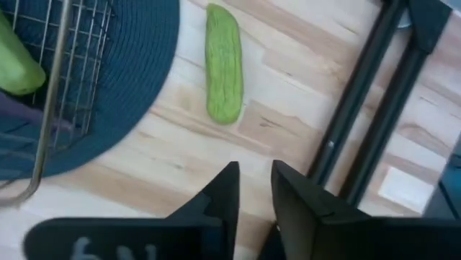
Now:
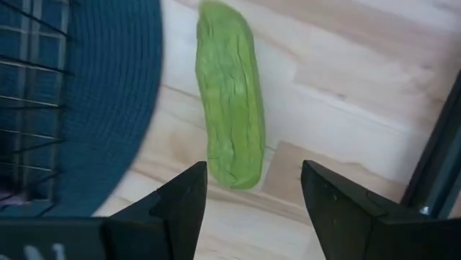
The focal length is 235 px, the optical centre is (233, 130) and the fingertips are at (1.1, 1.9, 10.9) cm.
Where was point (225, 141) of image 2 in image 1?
[220, 90]
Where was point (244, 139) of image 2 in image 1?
[231, 91]
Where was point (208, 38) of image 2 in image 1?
[214, 27]
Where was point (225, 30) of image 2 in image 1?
[225, 23]
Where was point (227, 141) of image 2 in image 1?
[221, 90]
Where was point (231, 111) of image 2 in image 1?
[225, 73]
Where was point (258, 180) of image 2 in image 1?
[237, 119]
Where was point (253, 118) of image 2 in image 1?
[237, 80]
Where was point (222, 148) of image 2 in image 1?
[218, 95]
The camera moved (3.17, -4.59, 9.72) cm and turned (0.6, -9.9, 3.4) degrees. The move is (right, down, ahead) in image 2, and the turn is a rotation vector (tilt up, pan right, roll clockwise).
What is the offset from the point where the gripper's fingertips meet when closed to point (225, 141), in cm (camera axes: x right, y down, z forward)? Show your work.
Match in image 1: (220, 90)
Lens distortion: small
Without the rotation = (220, 90) rotated by (-0.6, 9.9, -3.4) degrees = (258, 92)
Parallax in y = 92 − 141 = -49 px
Pixels from centre = 92 − 130 = -38 px
Depth = (focal length × move down − pixels from centre × move ahead) ÷ parallax = (235 × (-4.59) − (-38) × 9.72) ÷ (-49) = (-1078.65 − (-369.36)) ÷ (-49) = -709.29 ÷ (-49) = 14.5 cm
Right of the camera = (x − centre x) × depth ÷ focal length = (225 − 233) × 14.5 ÷ 235 = -0.5 cm
Down from the camera = (y − centre y) × depth ÷ focal length = (141 − 130) × 14.5 ÷ 235 = 0.7 cm
Offset = (right, down, depth) − fingertips = (-0.5, 0.7, 14.5) − (1.1, 1.9, 10.9) = (-1.6, -1.2, 3.6) cm
Between the fingers? no
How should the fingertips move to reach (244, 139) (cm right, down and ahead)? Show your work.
Match in image 1: (231, 91)
Lens distortion: small
Without the rotation = (231, 91) rotated by (-0.6, 9.9, -3.4) degrees = (270, 92)
Parallax in y = 92 − 139 = -47 px
Pixels from centre = 92 − 130 = -38 px
Depth = (focal length × move down − pixels from centre × move ahead) ÷ parallax = (235 × (-4.59) − (-38) × 9.72) ÷ (-47) = (-1078.65 − (-369.36)) ÷ (-47) = -709.29 ÷ (-47) = 15.1 cm
Right of the camera = (x − centre x) × depth ÷ focal length = (244 − 233) × 15.1 ÷ 235 = 0.7 cm
Down from the camera = (y − centre y) × depth ÷ focal length = (139 − 130) × 15.1 ÷ 235 = 0.6 cm
Offset = (right, down, depth) − fingertips = (0.7, 0.6, 15.1) − (1.1, 1.9, 10.9) = (-0.4, -1.3, 4.2) cm
Between the fingers? no
